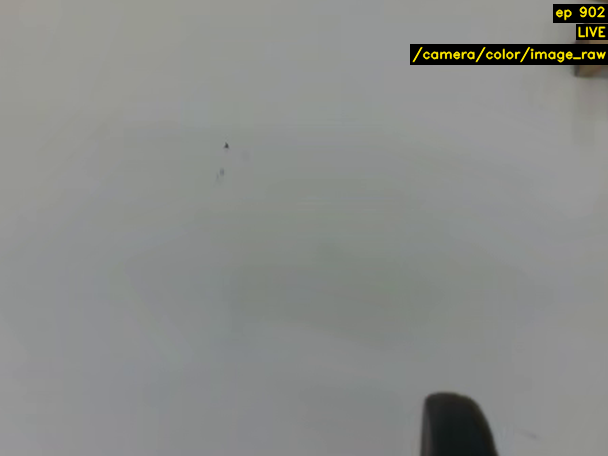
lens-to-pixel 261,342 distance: 506 mm
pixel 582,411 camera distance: 488 mm
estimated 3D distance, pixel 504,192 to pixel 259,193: 162 mm
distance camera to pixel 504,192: 554 mm
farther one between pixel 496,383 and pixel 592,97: pixel 592,97
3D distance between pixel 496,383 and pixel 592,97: 225 mm
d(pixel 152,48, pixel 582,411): 380 mm
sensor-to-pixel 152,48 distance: 606 mm
